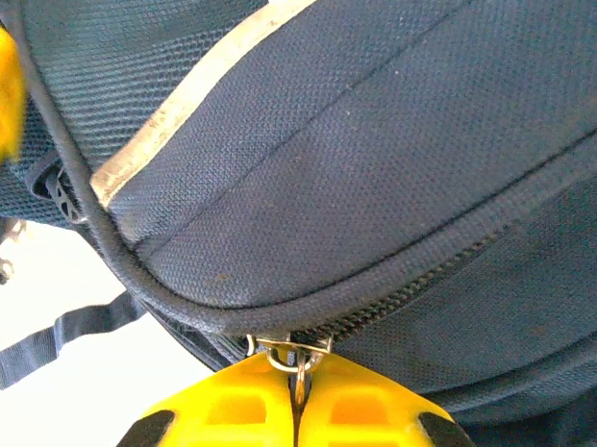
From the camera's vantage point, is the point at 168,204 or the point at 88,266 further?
the point at 88,266

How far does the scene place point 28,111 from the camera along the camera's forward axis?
135 mm

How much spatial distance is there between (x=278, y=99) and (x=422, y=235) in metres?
0.038

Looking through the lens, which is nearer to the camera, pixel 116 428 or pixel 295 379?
pixel 295 379

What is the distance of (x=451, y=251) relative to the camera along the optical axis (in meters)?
0.065

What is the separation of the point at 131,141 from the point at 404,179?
0.205 ft

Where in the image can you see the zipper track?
(423,279)

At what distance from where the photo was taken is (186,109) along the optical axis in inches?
3.31

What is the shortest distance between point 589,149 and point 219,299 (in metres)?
0.070

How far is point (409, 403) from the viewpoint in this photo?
0.066 m

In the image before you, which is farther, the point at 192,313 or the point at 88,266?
the point at 88,266

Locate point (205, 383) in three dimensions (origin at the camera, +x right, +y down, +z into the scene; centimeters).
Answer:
(-1.8, 3.1, 7.3)

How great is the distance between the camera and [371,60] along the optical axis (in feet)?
0.235

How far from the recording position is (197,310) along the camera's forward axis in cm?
7.4

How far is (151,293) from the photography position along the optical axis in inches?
3.04

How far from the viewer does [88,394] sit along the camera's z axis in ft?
0.762

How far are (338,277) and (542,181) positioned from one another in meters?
0.038

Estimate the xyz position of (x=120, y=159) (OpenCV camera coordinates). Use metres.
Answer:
(-0.042, -0.015, 0.088)
